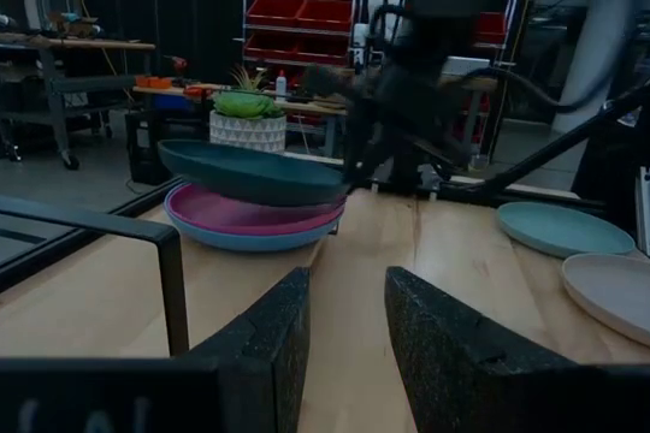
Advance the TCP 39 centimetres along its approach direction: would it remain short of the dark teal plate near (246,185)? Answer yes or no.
no
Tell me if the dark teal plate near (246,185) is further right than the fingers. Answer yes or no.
no
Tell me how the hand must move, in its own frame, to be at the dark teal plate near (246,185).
left: 8.0 centimetres, down: 3.9 centimetres, forward: 25.7 centimetres
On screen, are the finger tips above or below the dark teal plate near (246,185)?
below
